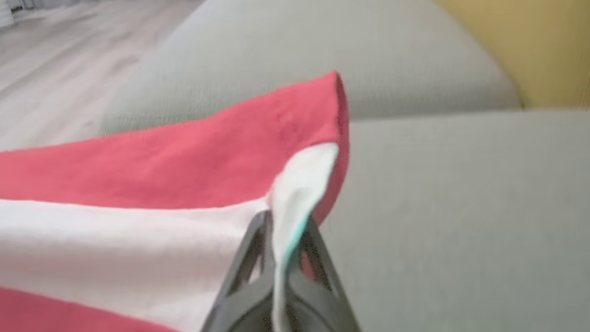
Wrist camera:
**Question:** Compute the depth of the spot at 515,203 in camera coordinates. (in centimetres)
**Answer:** 27.8

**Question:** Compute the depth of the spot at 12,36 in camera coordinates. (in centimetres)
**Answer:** 276.2

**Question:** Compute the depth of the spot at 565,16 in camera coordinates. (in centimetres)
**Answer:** 52.3

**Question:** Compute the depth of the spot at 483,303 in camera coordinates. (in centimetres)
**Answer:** 21.2

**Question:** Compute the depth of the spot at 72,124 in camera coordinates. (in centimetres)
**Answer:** 148.0

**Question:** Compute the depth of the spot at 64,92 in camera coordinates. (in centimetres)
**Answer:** 175.6

